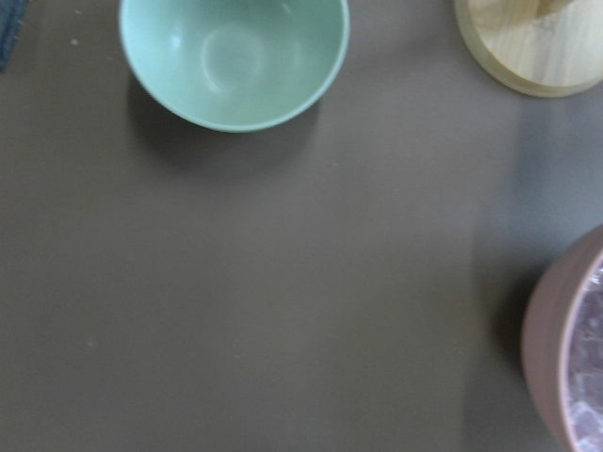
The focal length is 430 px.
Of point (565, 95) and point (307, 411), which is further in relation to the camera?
point (565, 95)

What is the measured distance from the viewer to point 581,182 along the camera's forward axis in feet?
1.11

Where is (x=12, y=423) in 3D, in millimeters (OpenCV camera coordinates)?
(-195, 134, 291)

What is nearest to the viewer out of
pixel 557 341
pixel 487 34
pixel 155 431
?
pixel 557 341

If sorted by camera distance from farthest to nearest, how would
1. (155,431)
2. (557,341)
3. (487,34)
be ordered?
1. (487,34)
2. (155,431)
3. (557,341)

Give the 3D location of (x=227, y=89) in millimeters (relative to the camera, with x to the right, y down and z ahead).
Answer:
(-53, -97, 312)

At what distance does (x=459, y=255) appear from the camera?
0.33 m

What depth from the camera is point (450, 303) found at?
0.33 m

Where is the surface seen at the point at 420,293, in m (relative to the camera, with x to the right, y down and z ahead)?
(0.088, 0.051, 0.323)

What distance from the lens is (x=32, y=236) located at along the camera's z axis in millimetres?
297

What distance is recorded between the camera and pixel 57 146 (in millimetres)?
301

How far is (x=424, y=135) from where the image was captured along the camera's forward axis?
0.33 meters

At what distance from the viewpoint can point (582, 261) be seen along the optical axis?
0.816ft

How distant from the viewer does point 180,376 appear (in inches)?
11.95

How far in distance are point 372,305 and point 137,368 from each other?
0.564 feet

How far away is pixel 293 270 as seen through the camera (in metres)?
0.31

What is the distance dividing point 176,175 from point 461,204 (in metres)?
0.21

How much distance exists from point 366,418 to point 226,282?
14.2 centimetres

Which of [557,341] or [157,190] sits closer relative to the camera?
[557,341]

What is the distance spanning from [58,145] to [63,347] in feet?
0.46

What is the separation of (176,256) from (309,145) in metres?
0.12

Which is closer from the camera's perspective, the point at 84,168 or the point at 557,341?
the point at 557,341

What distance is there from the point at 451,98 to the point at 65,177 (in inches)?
11.29
